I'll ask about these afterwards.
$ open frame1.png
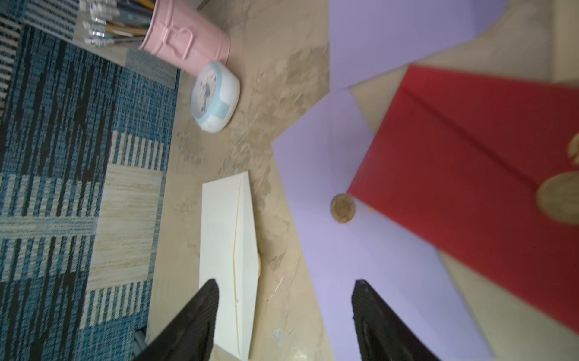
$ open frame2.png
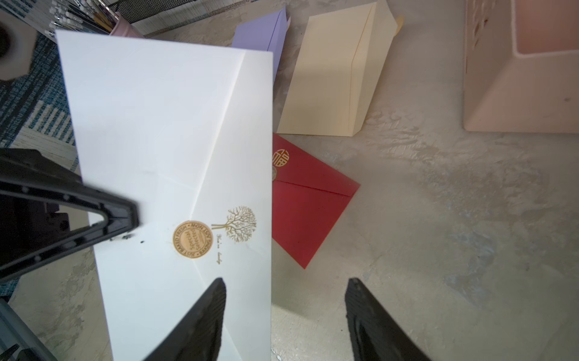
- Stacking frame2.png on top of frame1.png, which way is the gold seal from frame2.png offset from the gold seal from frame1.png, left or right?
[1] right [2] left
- [2] left
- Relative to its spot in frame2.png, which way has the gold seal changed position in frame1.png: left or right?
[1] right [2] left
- [1] right
